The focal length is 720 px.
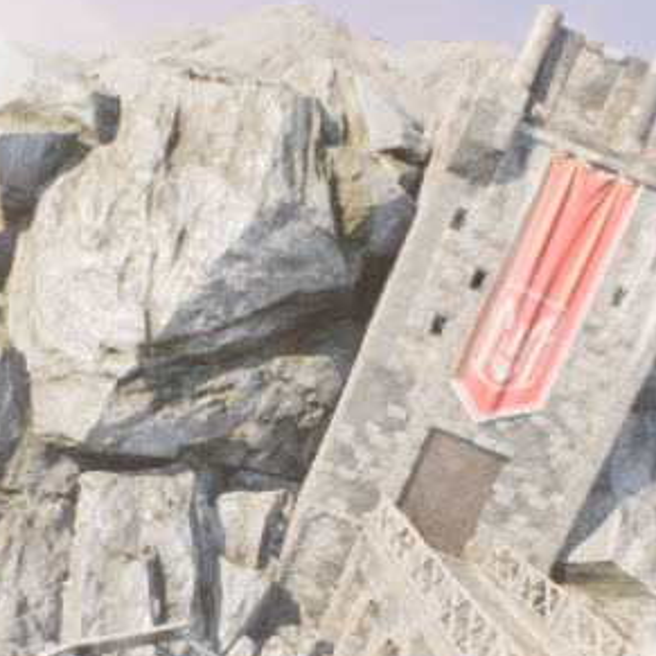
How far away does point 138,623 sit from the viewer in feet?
70.5

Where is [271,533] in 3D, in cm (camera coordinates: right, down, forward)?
(-209, 763, 2587)

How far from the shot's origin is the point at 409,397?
84.0 ft

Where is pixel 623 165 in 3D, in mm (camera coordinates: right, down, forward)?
(9235, -4840, 26336)

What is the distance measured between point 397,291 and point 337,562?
9.62 m

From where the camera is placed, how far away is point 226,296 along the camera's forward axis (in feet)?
81.5

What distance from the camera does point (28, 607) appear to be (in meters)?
21.0

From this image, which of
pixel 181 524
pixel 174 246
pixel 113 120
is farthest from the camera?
pixel 113 120

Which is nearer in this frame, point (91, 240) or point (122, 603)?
point (122, 603)

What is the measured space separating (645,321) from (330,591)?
14087 millimetres

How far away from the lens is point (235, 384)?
25460 mm

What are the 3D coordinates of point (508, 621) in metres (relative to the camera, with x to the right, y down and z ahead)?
(4.86, 7.95, 19.20)

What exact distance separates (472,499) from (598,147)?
12.1 meters

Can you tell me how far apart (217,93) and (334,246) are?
712 cm

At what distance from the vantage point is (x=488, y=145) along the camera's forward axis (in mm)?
25535

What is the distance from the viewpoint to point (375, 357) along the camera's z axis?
25.5m

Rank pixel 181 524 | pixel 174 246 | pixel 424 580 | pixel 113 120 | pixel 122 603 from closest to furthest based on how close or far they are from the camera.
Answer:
pixel 424 580 → pixel 122 603 → pixel 181 524 → pixel 174 246 → pixel 113 120

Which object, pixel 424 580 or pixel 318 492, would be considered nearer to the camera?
pixel 424 580

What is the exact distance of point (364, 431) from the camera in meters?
25.4

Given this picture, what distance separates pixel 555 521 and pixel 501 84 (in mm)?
14514

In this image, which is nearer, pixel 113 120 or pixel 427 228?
pixel 427 228

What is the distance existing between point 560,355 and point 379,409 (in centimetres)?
626

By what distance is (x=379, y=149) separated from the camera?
2909 cm
